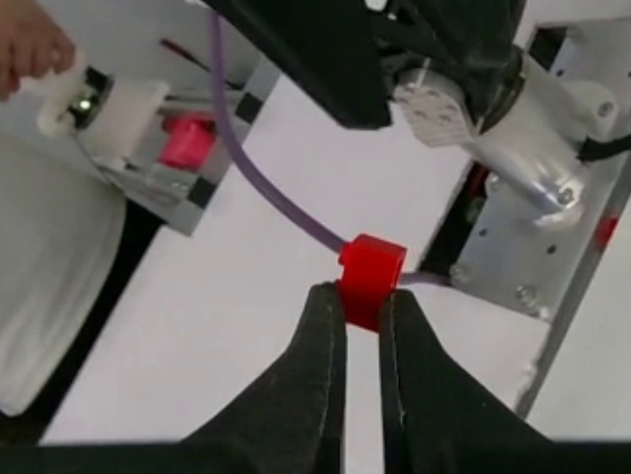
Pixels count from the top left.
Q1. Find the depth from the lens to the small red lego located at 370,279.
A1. 14.2 centimeters

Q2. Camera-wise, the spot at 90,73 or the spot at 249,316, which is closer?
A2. The spot at 249,316

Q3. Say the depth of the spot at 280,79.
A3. 87.5 centimeters

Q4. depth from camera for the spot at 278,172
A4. 76.9 centimeters

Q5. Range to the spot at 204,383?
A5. 69.7 centimeters

